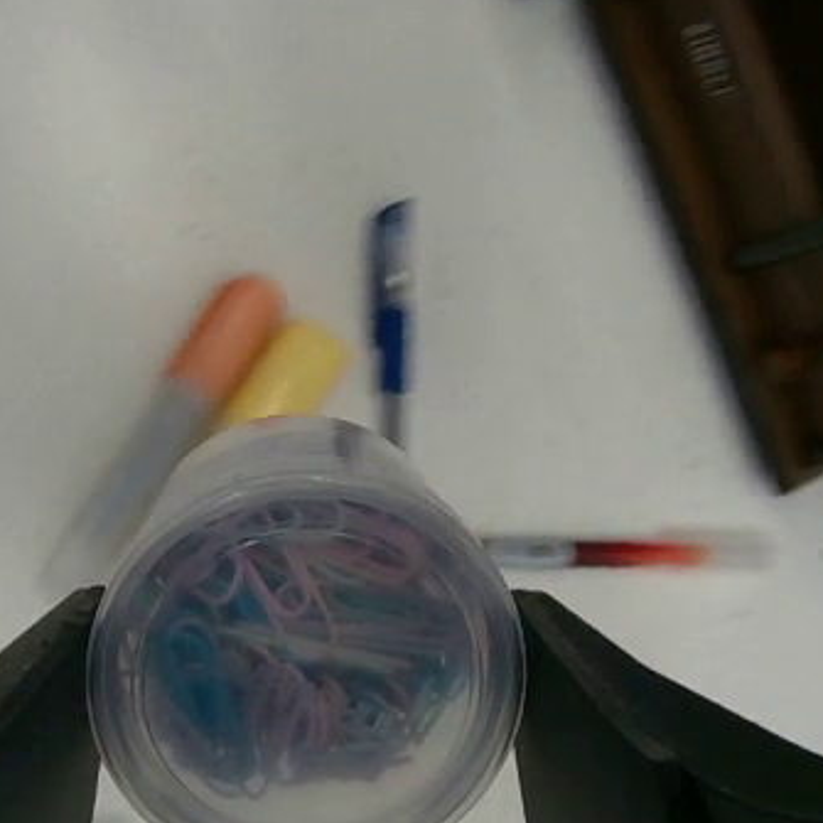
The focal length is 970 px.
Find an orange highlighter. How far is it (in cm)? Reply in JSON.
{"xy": [244, 310], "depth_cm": 30.2}
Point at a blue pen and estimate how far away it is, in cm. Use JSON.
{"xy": [391, 224], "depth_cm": 32.5}
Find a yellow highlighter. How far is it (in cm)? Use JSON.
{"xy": [303, 359], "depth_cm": 30.7}
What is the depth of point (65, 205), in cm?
30.8
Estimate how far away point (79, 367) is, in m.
0.31
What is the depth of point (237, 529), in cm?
12.7
